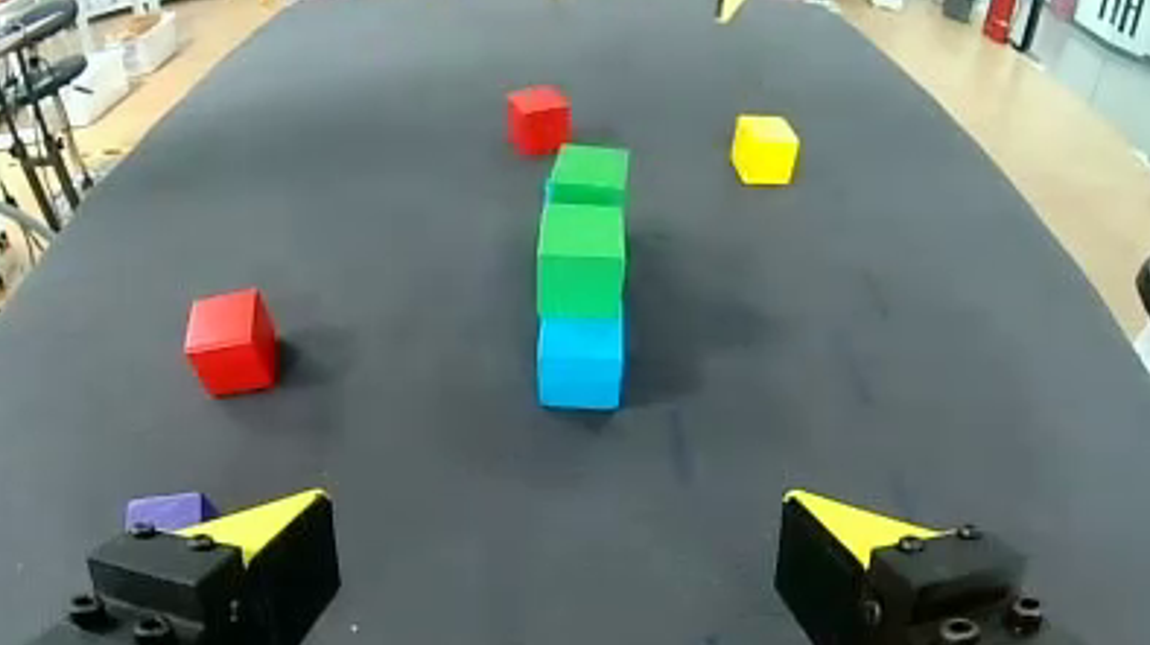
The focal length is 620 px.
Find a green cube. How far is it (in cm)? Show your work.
Pixel: (582, 234)
Opposite edges: (582, 205), (582, 316)
Apparent size = 316 - 205 = 111 px
Physical size ≈ 4.0 cm
Depth = focal length × physical size / apparent size = 620 × 4.0 / 111 = 22.3 cm
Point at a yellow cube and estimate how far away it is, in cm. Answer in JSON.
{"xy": [766, 153], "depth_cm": 34.3}
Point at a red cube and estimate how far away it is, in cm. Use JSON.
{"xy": [232, 334], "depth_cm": 21.2}
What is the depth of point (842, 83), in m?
0.486
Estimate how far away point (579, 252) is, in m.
0.208
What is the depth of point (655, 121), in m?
0.409
